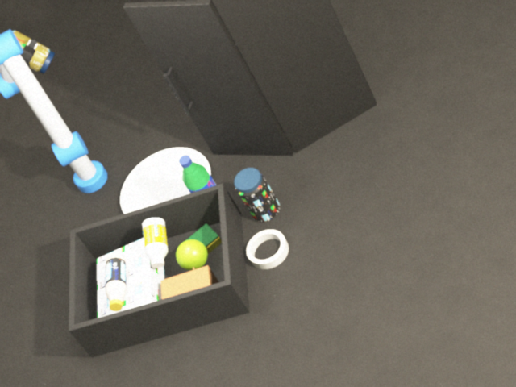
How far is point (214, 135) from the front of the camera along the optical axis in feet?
11.808

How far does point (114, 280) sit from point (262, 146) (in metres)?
0.516

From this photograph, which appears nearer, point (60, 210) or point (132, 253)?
point (132, 253)

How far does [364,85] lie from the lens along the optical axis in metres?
3.519

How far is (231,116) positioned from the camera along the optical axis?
3.510 m

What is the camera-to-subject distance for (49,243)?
3697mm

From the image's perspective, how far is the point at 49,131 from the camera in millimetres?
3621

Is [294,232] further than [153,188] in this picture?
No

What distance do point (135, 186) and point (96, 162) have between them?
5.57 inches

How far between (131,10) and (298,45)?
394mm

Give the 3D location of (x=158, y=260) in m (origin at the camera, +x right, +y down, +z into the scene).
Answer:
(-0.232, 0.157, 3.381)

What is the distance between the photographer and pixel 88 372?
133.65 inches

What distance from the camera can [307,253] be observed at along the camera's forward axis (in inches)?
132.82

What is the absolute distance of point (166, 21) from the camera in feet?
10.744

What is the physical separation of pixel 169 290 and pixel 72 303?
0.760 feet

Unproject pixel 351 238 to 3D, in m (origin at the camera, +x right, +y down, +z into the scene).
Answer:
(0.215, 0.103, 3.354)

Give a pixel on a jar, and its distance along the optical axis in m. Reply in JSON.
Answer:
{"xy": [256, 194], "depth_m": 3.398}

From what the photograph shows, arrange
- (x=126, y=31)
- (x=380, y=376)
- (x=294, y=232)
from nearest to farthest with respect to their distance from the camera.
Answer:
(x=380, y=376) < (x=294, y=232) < (x=126, y=31)
